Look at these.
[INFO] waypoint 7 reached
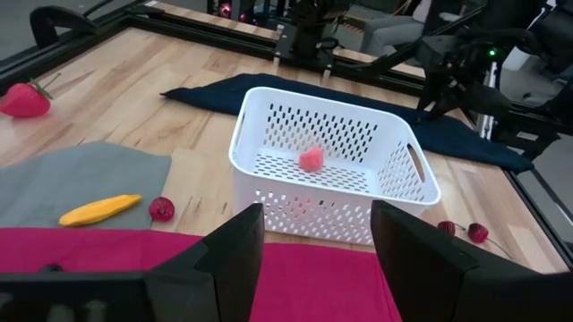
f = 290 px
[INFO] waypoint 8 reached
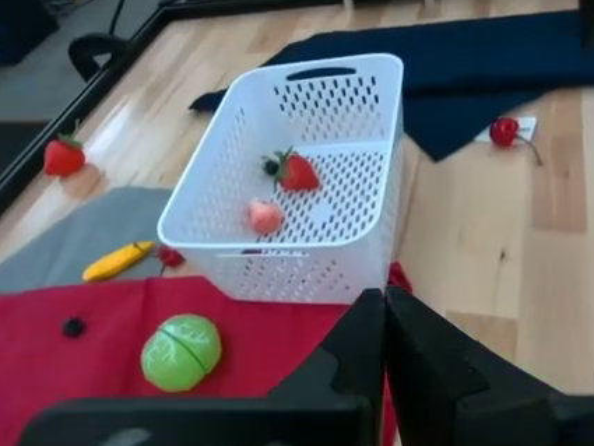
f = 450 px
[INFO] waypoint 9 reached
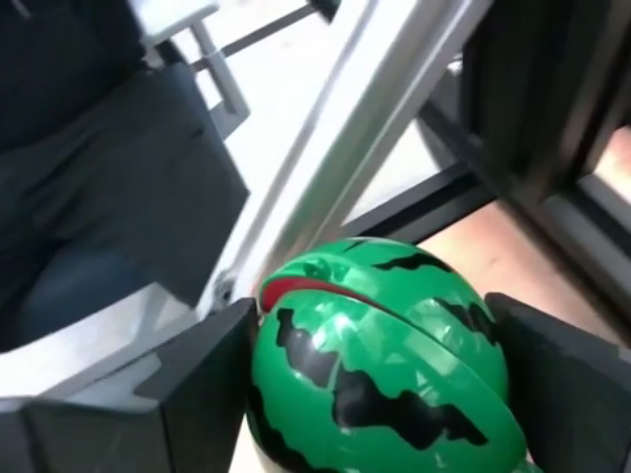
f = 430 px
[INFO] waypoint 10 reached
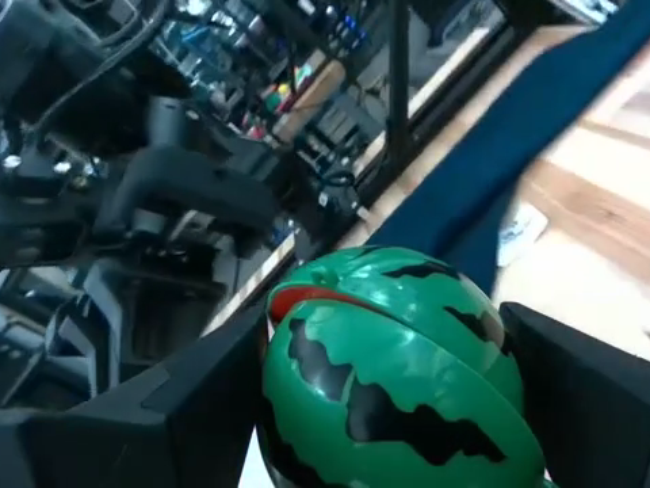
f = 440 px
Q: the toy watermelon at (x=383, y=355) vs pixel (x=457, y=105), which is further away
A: pixel (x=457, y=105)
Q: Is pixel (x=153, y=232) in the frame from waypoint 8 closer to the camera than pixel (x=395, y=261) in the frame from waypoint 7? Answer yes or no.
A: No.
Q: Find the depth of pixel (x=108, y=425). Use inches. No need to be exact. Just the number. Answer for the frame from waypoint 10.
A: 2
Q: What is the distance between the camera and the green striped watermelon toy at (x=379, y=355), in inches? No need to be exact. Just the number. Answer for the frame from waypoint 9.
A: 3
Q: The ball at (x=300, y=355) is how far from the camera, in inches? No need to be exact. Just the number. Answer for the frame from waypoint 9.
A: 3
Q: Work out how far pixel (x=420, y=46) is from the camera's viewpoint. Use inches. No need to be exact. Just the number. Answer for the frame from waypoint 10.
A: 79
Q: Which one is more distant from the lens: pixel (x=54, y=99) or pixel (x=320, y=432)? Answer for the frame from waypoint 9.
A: pixel (x=54, y=99)
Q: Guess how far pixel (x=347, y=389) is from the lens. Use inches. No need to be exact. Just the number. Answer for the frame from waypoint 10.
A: 3
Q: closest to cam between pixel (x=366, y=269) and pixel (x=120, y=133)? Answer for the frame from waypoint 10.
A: pixel (x=366, y=269)
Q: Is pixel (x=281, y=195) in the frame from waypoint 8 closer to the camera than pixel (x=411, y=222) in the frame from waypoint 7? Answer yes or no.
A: No.
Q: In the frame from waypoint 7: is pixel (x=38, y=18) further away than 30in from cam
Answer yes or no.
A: No.
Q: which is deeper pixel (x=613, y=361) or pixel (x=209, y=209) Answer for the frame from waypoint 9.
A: pixel (x=209, y=209)
